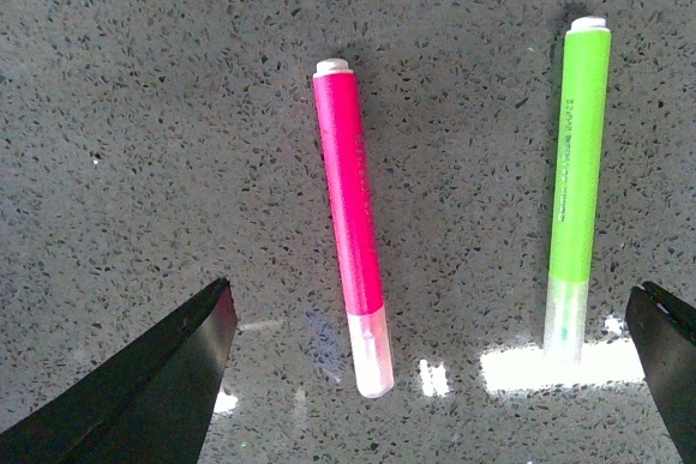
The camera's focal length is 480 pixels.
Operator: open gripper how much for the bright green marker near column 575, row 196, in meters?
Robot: I'd put it at 0.015 m.
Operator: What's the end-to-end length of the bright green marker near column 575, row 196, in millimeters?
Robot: It's about 130 mm long.
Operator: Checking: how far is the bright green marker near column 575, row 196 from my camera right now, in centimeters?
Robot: The bright green marker near column 575, row 196 sits about 17.4 cm away.
